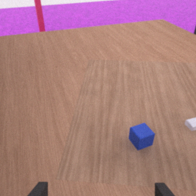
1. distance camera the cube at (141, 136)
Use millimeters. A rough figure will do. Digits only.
303
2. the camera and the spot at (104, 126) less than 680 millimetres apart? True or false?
True
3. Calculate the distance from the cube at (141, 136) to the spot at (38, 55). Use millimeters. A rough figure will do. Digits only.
424
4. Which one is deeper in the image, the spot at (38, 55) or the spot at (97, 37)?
spot at (97, 37)
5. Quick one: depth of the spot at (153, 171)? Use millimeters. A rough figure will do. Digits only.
285
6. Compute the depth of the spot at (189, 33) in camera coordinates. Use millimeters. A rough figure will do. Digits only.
749
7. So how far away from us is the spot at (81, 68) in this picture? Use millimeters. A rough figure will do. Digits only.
534
